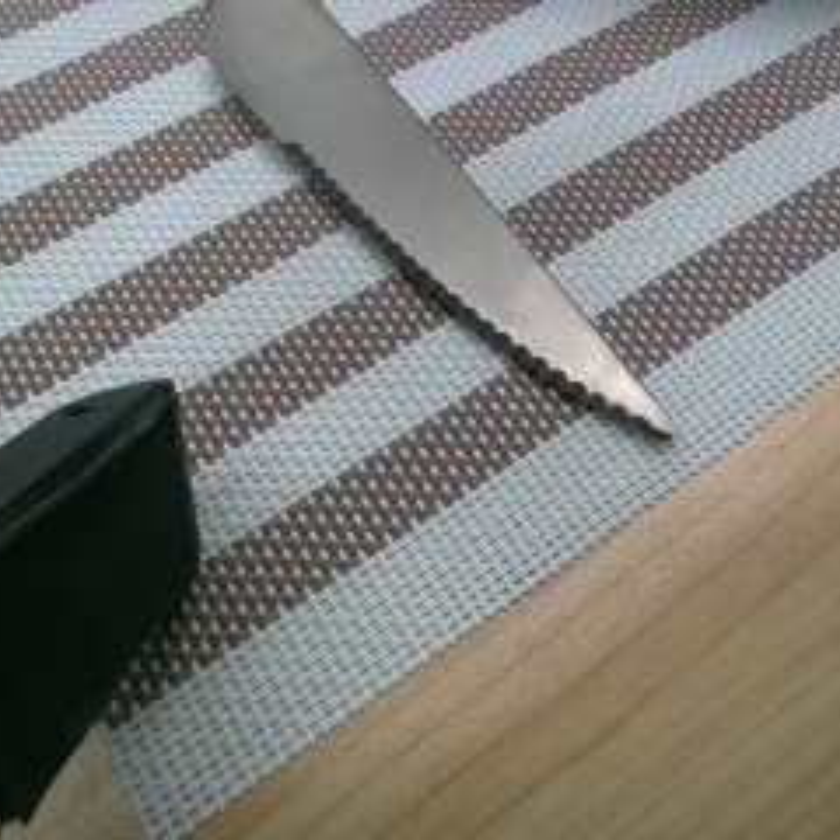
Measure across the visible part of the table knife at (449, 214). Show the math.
True size ~ 1.7 cm
Edge pixels: (394, 261), (479, 189)
Apparent size = sqrt((479 - 394)**2 + (261 - 189)**2) = 111 px
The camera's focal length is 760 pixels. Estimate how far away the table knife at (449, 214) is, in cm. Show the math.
Distance = focal length * true size / apparent size = 760 * 1.7 / 111 = 11.6 cm
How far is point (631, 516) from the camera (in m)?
0.10
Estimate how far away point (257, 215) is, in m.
0.12
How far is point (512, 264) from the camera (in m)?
0.11
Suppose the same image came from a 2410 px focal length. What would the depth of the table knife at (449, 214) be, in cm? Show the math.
Distance = focal length * true size / apparent size = 2410 * 1.7 / 111 = 36.9 cm
